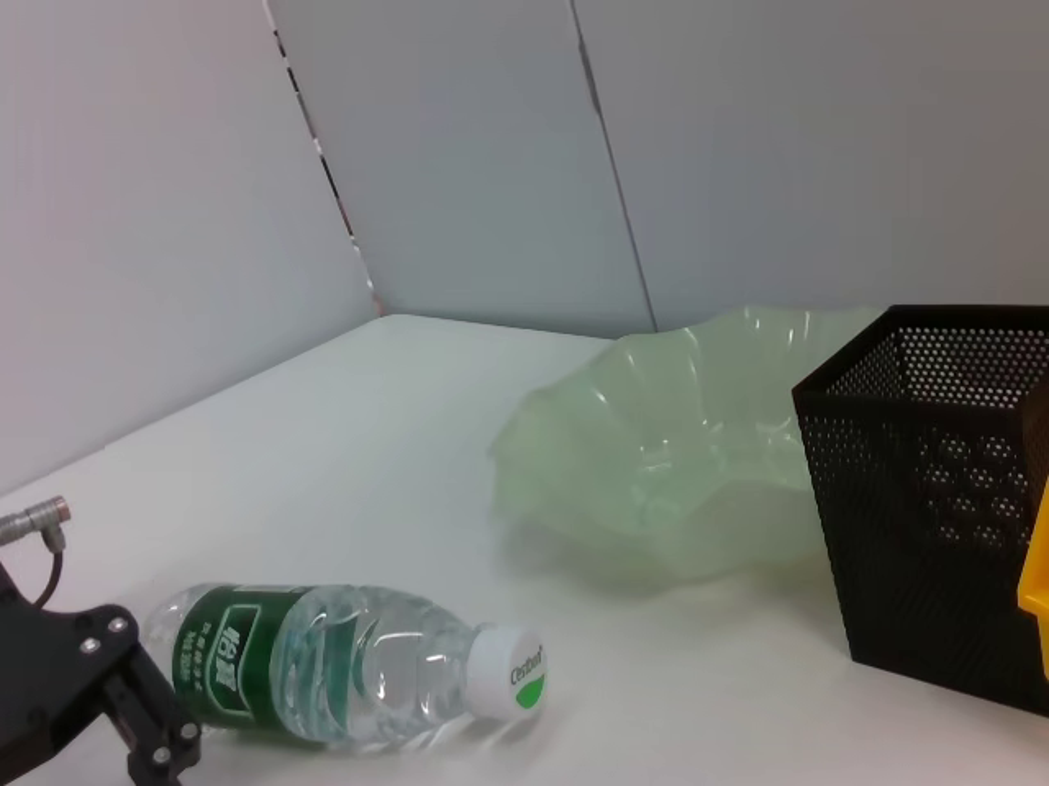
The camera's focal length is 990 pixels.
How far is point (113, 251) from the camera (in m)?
0.868
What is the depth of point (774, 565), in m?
0.426
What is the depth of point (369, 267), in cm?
101.5
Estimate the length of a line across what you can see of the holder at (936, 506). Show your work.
Physical size ~ 12.9 cm
Edge pixels: (920, 305), (920, 680)
Size in pixels = 680 - 305 = 375 px
